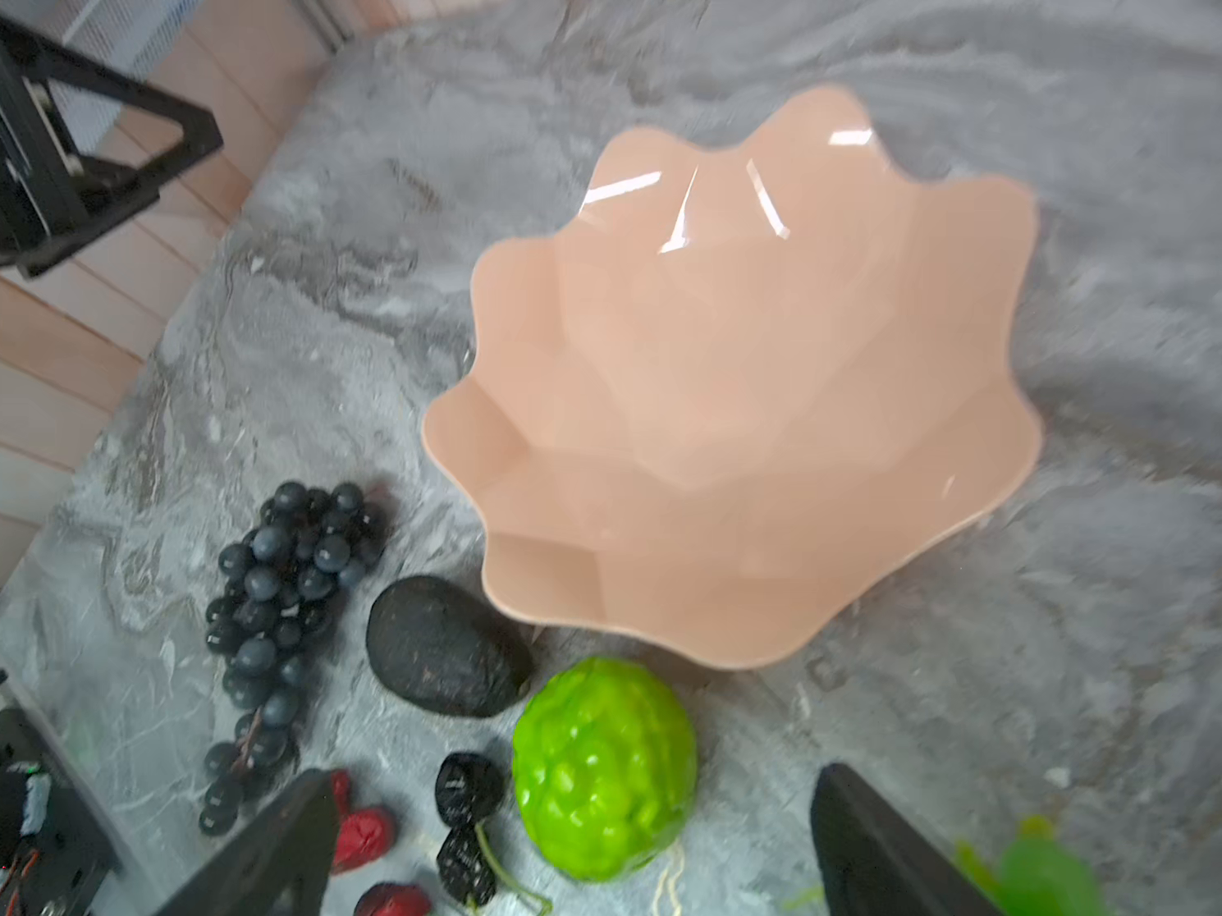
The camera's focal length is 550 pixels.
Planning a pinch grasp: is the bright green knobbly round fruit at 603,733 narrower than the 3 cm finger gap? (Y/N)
N
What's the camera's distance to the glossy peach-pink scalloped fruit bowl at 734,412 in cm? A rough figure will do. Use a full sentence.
The depth at the glossy peach-pink scalloped fruit bowl at 734,412 is 28 cm.
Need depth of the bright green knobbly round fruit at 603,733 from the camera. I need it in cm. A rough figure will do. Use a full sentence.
The estimated depth of the bright green knobbly round fruit at 603,733 from the camera is 19 cm.
